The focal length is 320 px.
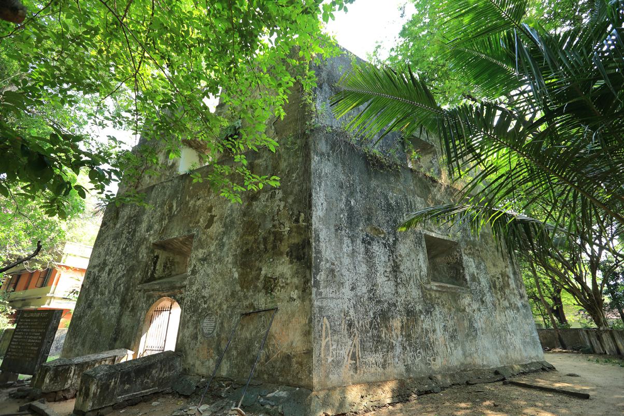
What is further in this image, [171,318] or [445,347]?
[171,318]

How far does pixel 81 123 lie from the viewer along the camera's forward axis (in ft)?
30.8

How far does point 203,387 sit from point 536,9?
857 cm

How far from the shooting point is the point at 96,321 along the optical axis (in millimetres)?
6766

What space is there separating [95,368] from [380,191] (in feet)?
16.8

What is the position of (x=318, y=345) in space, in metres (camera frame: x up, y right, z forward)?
(-1.75, 0.08, 4.00)

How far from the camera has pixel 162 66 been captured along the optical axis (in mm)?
5598

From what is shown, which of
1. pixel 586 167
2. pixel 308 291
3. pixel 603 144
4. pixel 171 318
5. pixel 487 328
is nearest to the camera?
pixel 603 144

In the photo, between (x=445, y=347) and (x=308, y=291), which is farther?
(x=445, y=347)

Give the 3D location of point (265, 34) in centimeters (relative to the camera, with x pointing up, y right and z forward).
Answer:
(271, -73, 493)

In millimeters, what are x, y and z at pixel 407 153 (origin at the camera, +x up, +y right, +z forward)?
(1210, 2096, 6941)

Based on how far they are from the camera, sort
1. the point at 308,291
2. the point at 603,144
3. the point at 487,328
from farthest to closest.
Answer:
the point at 487,328, the point at 308,291, the point at 603,144

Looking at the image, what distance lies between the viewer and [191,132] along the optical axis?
4945mm

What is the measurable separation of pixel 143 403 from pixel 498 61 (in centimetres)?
609

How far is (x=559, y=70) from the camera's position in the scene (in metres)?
2.34

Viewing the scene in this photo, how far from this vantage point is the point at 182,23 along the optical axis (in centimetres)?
428

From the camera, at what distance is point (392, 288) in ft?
16.5

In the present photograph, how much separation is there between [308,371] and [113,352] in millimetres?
4017

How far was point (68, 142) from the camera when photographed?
2502mm

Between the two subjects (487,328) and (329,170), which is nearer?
(329,170)

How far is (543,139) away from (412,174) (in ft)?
12.9

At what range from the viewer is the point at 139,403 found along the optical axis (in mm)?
4469

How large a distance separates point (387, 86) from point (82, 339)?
7873 mm
